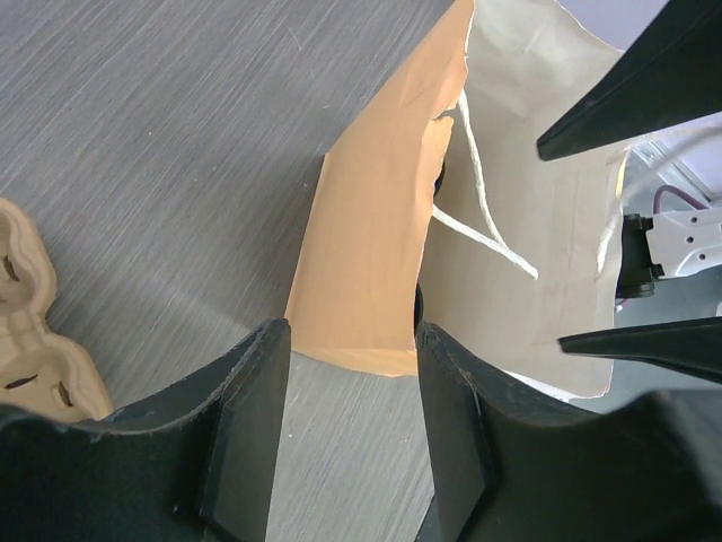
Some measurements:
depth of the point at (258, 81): 18.1 inches
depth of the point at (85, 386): 12.3 inches
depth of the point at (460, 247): 14.9 inches
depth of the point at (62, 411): 13.4 inches
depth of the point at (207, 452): 2.7 inches
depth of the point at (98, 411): 12.4 inches
